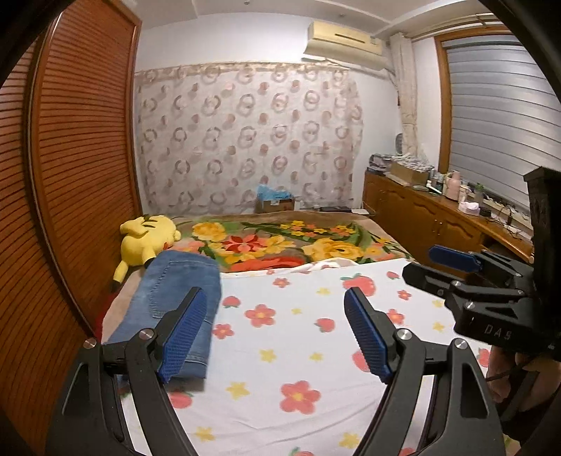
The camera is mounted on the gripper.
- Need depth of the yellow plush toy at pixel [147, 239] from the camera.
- I'd say 835 mm.
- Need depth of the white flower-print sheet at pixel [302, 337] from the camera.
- I'd say 317 mm.
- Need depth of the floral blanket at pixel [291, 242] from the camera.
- I'd say 1150 mm.
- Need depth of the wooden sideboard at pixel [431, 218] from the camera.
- I'd say 1272 mm.
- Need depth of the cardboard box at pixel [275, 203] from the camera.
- I'd say 1886 mm.
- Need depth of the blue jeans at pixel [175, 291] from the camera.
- I'd say 333 mm.
